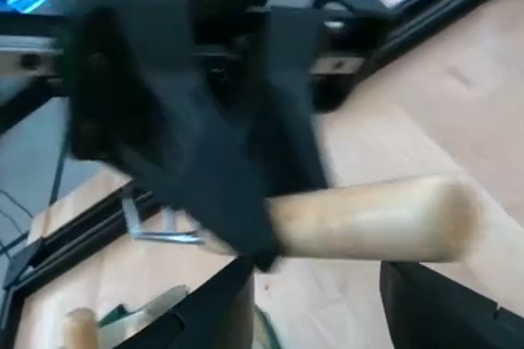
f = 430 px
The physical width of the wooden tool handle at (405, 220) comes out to 1.4 cm.
